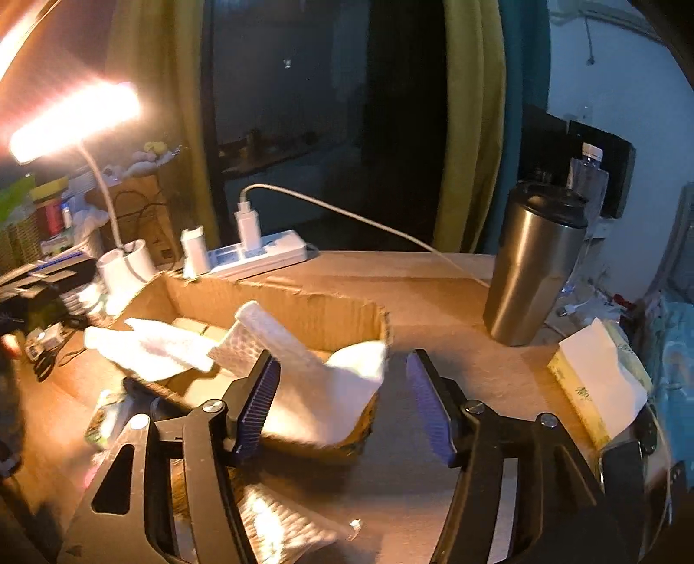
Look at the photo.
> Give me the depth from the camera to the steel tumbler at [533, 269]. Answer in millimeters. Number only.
196
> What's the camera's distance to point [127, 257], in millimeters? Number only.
302
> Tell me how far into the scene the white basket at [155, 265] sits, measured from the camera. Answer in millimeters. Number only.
no white basket visible
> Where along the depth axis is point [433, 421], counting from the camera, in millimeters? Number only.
77
